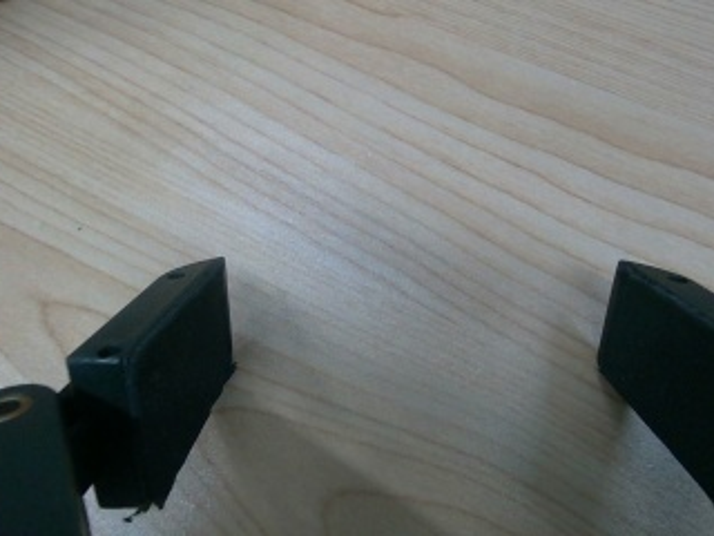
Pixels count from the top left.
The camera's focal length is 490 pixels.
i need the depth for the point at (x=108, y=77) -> The point at (x=108, y=77) appears at a camera distance of 5.7in.
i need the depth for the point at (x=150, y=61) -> The point at (x=150, y=61) appears at a camera distance of 5.8in.
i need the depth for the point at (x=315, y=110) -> The point at (x=315, y=110) appears at a camera distance of 5.3in.
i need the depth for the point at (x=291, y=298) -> The point at (x=291, y=298) appears at a camera distance of 4.3in.
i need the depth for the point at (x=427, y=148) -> The point at (x=427, y=148) appears at a camera distance of 5.0in.
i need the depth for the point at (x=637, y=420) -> The point at (x=637, y=420) appears at a camera distance of 3.7in.
